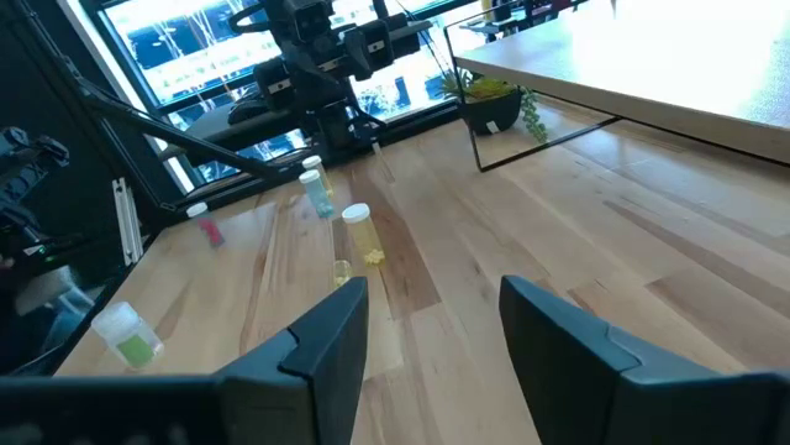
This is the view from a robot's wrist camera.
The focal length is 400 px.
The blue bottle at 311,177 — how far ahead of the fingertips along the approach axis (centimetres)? 42.2
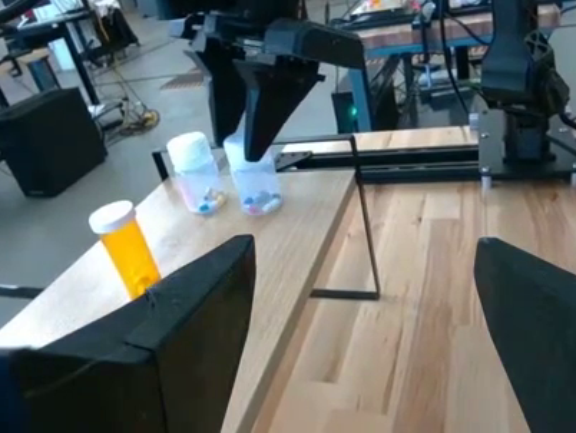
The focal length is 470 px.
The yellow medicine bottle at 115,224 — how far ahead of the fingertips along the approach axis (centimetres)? 15.3
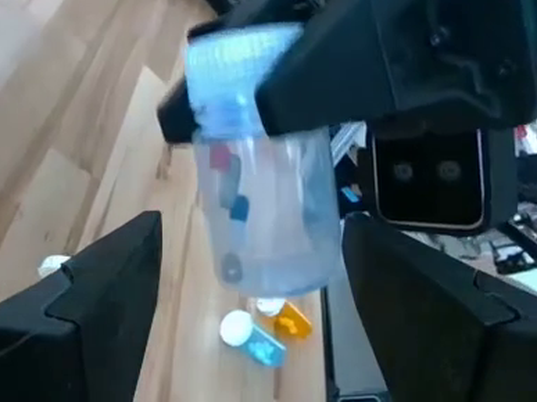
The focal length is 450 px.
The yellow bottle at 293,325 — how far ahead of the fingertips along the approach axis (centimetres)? 24.9
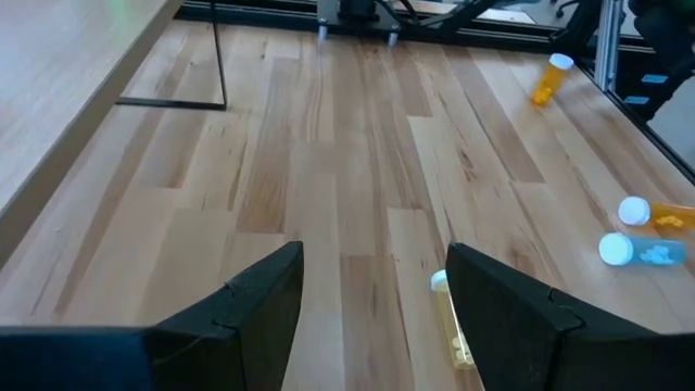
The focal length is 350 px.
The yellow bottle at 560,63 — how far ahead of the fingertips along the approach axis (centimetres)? 36.0
